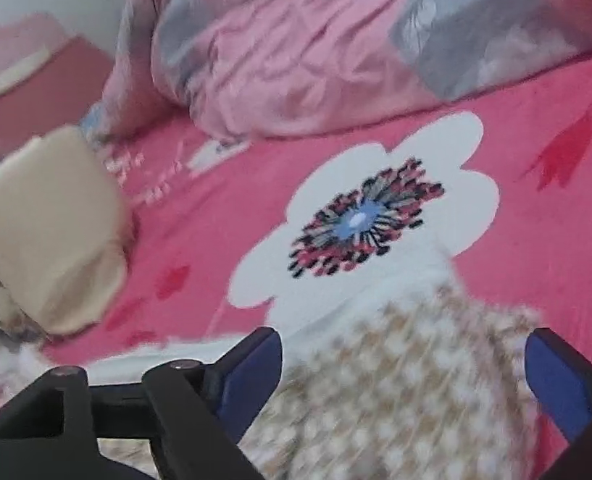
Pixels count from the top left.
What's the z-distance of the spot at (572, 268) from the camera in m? 0.261
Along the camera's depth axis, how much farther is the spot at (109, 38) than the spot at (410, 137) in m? 1.530
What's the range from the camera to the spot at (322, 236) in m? 0.453
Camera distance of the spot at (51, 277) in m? 0.623
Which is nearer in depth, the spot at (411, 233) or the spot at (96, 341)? spot at (411, 233)
